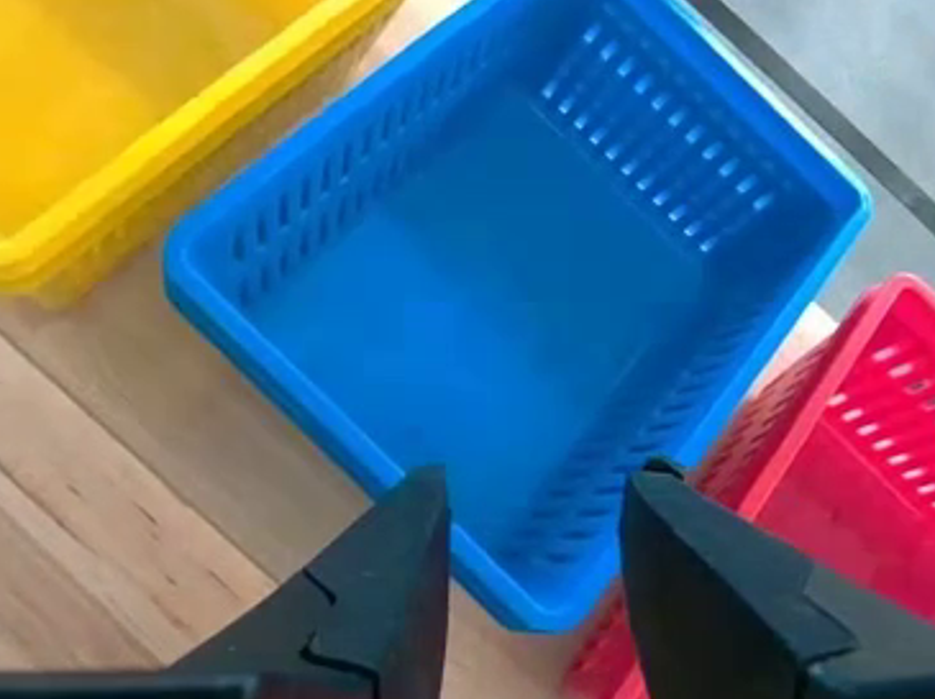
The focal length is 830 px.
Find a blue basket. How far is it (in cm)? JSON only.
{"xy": [495, 303], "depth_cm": 25.2}
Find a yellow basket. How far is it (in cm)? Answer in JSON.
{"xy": [14, 49], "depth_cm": 24.1}
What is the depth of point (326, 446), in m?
0.179
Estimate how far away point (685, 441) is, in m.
0.192
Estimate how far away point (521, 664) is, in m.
0.237
